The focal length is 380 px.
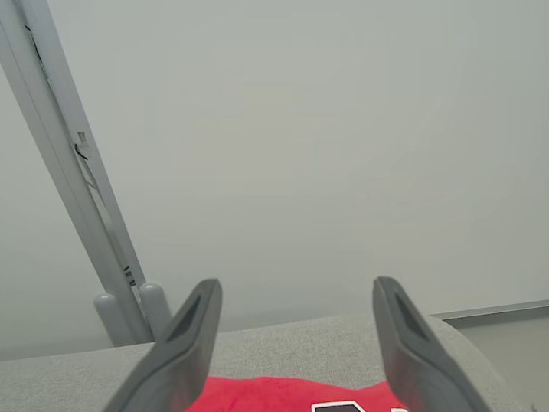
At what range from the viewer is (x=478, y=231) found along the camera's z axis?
2.215ft

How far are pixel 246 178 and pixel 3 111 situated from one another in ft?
1.089

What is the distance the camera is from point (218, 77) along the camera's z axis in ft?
1.695

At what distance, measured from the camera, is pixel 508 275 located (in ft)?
2.416

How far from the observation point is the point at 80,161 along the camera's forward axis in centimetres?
55.9

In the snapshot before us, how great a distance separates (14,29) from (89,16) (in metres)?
0.089

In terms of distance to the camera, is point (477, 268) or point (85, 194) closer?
point (85, 194)

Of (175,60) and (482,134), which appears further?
(482,134)

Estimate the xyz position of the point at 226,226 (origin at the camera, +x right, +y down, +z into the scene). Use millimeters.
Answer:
(-79, 35, 633)

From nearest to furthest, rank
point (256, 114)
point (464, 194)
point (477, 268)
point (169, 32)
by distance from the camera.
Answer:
point (169, 32) → point (256, 114) → point (464, 194) → point (477, 268)

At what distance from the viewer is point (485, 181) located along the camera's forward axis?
0.623m

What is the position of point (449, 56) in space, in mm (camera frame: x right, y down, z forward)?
(241, -206, 521)

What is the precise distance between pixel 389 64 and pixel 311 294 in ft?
1.394

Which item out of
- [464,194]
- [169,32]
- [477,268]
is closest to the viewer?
[169,32]

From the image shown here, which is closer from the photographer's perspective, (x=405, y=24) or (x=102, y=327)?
(x=405, y=24)

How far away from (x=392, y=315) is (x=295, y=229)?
1.827ft

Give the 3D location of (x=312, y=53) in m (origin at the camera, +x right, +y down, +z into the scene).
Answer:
(0.050, -0.200, 0.508)

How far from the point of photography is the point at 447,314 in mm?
778

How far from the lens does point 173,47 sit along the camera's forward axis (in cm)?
49.5

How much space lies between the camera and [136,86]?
0.515 metres

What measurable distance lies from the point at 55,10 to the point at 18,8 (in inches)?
1.64

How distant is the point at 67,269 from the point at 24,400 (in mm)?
330

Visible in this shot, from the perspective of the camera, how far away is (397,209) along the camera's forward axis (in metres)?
0.640
